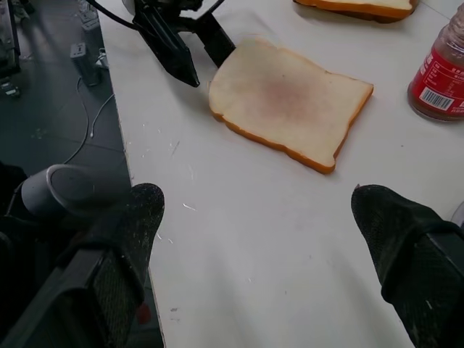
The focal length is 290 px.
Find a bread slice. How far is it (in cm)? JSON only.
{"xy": [297, 108], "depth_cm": 25.3}
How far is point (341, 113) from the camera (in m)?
0.247
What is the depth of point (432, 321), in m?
0.063
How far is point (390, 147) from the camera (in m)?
0.236
